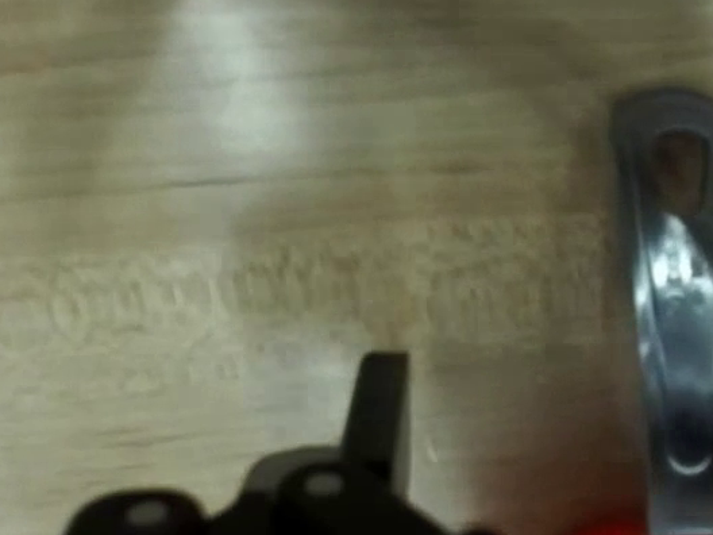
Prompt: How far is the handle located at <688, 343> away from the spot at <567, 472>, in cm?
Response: Approximately 3.9cm.

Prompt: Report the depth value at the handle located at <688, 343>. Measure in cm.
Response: Approximately 15.0cm.

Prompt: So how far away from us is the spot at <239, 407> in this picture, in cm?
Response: Approximately 17.6cm.

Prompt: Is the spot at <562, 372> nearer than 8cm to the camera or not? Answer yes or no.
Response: No.

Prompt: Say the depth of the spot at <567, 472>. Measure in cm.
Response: Approximately 17.5cm.

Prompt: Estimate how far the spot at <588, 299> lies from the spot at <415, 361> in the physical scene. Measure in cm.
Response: Approximately 3.2cm.

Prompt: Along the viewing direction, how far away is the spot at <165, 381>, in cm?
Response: Approximately 17.5cm.

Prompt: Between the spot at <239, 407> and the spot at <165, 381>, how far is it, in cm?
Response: Approximately 1.3cm.

